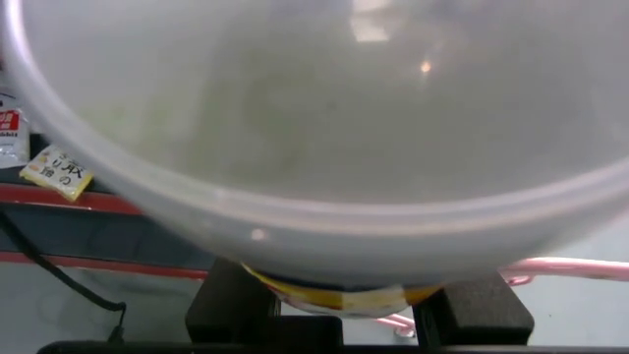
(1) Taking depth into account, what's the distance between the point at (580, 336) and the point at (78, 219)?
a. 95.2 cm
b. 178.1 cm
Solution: b
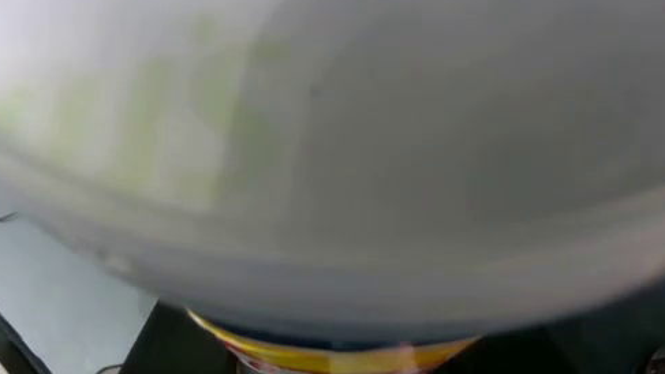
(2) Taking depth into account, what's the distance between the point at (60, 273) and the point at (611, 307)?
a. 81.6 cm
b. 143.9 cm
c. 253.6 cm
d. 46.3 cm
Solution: b
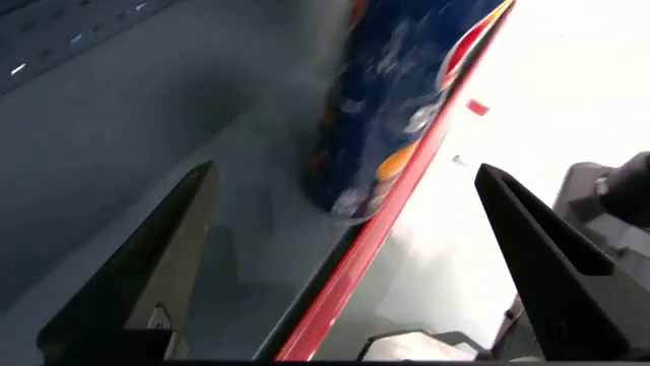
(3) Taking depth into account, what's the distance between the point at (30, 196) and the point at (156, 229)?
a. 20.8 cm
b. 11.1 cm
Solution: a
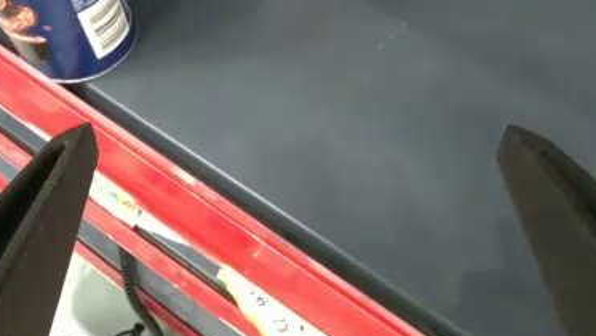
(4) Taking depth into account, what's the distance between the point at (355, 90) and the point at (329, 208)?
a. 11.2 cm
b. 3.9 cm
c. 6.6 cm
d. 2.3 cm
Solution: c
